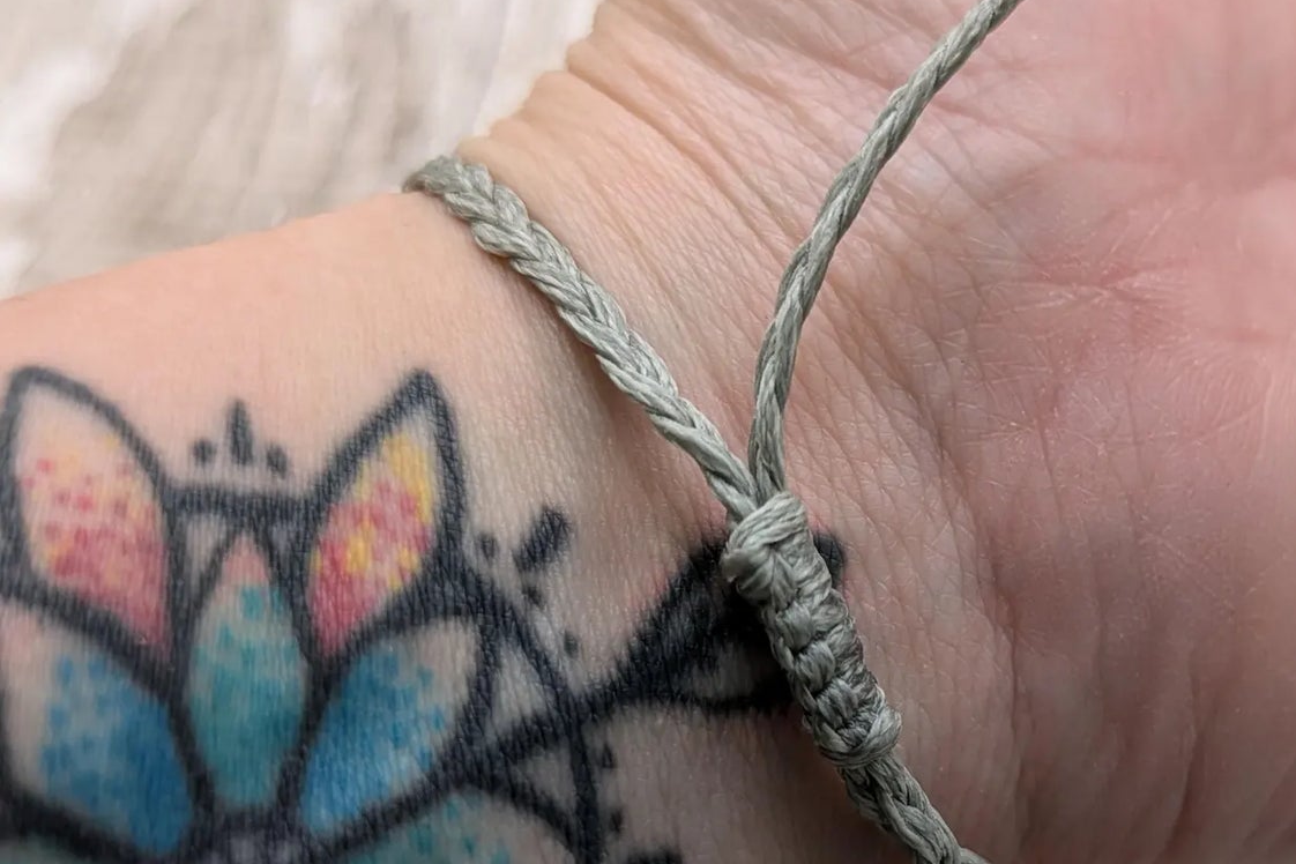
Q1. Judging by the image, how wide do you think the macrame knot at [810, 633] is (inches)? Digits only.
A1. 0.2

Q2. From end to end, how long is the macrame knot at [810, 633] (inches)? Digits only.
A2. 0.6

